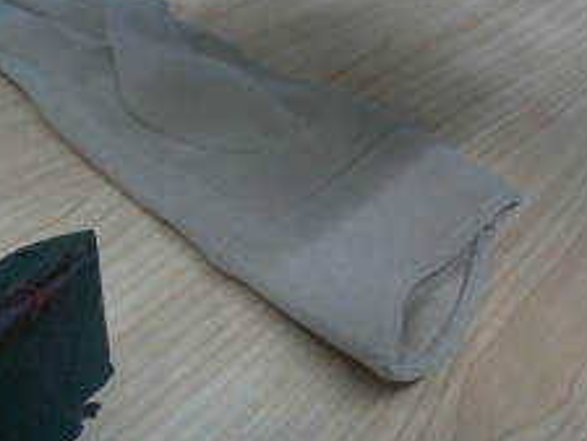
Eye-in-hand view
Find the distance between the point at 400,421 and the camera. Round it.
About 13 centimetres

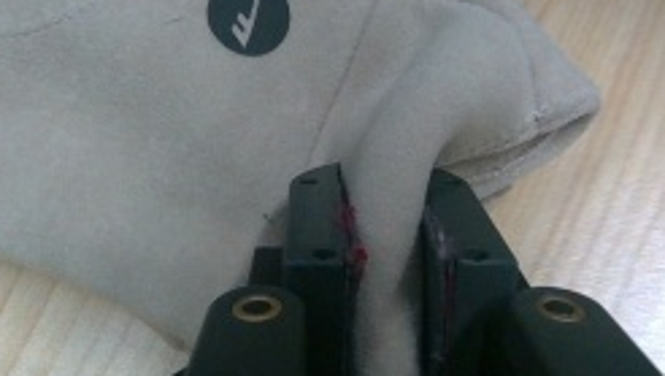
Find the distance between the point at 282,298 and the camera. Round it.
About 7 centimetres

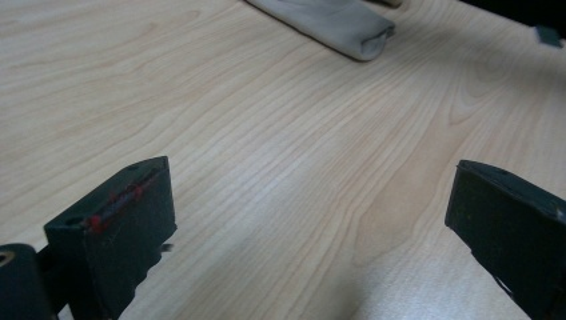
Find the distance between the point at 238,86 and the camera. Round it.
About 19 centimetres

